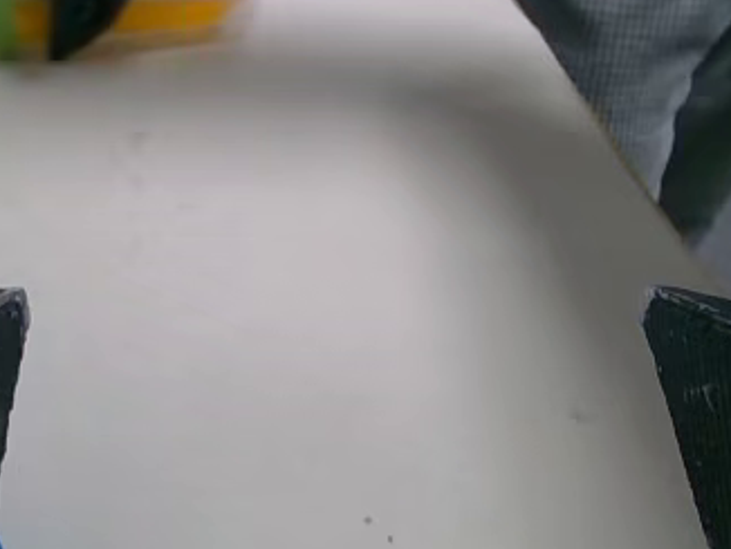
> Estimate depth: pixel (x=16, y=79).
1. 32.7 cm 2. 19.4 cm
1
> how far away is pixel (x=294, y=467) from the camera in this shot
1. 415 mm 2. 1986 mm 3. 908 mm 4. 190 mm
4
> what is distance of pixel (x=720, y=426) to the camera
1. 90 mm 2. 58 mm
1
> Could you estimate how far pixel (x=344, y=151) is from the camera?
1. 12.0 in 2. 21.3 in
1
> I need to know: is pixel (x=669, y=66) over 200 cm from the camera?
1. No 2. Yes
1
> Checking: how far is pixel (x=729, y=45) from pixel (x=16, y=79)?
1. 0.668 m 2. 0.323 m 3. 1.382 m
1
